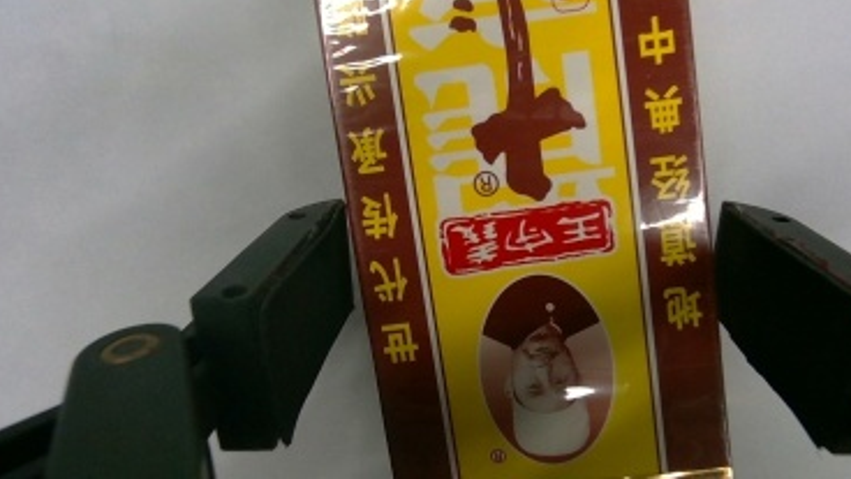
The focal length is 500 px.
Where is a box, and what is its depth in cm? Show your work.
Pixel: (505, 31)
Opposite edges: (350, 216), (704, 182)
Span in pixels = sqrt((704 - 350)^2 + (216 - 182)^2) = 356 px
Real span: about 5.7 cm
Distance = focal length * real span / span in pixels = 500 * 5.7 / 356 = 8.0 cm
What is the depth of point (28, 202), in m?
0.112
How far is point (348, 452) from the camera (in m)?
0.115
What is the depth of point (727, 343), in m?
0.108
